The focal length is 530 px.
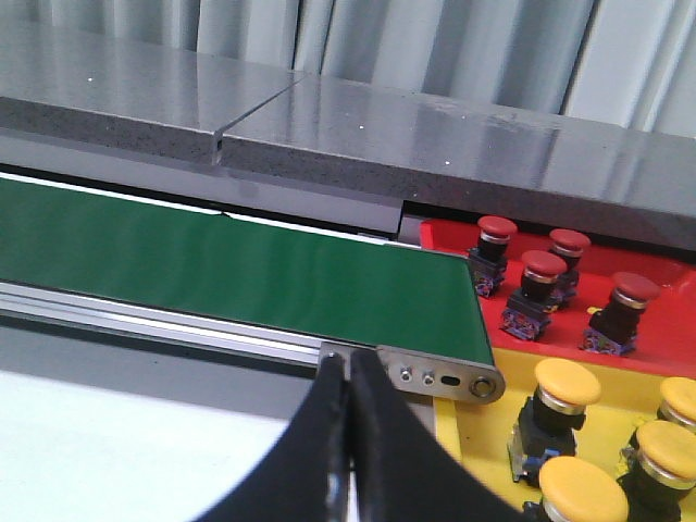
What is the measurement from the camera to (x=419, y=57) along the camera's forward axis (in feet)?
3.950

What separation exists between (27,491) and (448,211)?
0.490 m

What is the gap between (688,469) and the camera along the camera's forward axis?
26.7 centimetres

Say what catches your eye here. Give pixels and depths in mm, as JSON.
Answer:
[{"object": "yellow tray", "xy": [468, 436], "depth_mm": 366}, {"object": "red tray", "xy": [446, 233], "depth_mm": 636}]

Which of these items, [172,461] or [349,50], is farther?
[349,50]

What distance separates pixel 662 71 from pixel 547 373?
102.4 centimetres

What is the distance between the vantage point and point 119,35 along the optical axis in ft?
4.078

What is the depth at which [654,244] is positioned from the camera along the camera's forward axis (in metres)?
0.609

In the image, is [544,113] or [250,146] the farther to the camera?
[544,113]

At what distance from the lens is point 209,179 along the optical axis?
2.120ft

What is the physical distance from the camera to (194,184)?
25.67 inches

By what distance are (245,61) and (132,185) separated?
0.592 meters

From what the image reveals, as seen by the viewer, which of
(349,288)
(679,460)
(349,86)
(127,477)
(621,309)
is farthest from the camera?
(349,86)

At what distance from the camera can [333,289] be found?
1.257 feet

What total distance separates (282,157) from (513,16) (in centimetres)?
78.2

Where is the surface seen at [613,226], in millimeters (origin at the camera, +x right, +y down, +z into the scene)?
(300, -24, 600)

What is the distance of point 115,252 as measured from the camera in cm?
38.5

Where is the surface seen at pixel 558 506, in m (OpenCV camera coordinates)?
(0.092, 0.111, 0.233)
